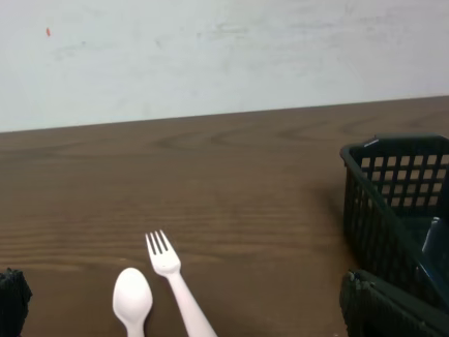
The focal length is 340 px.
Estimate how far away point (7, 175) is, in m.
0.49
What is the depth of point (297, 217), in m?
0.36
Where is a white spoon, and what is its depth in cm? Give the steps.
Location: (131, 301)
Opposite edges: (114, 311), (149, 311)
Size in pixels = 149 − 114 = 35 px
Real size ≈ 2.9 cm
Depth = focal length × real size ÷ size in pixels = 340 × 2.9 ÷ 35 = 28.2 cm
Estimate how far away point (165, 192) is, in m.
0.42
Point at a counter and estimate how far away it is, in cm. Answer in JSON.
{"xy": [54, 211], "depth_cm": 40.6}
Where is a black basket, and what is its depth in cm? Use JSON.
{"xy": [407, 194], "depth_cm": 32.4}
